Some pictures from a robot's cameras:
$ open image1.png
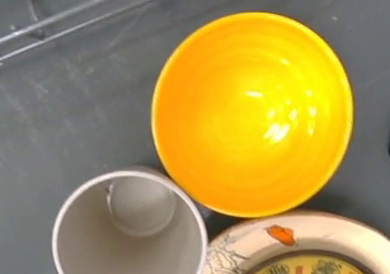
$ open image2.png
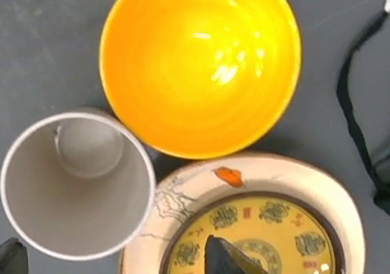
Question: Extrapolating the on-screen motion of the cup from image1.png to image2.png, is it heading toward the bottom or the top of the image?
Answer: the top

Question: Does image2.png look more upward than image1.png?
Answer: no

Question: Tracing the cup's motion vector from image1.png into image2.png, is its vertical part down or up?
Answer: up

